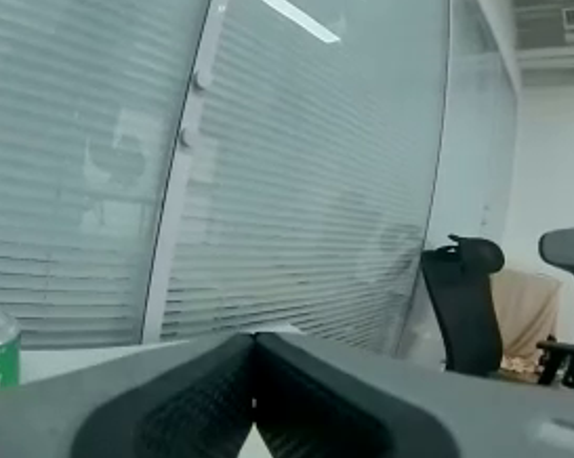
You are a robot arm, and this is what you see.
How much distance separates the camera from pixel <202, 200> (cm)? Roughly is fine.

52 centimetres

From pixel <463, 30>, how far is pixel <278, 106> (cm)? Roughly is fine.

137 centimetres

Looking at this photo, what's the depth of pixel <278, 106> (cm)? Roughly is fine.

59 centimetres

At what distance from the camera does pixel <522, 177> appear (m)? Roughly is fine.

2.79 metres

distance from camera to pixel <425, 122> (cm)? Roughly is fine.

109 centimetres

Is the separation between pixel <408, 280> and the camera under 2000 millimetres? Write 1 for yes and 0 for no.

1

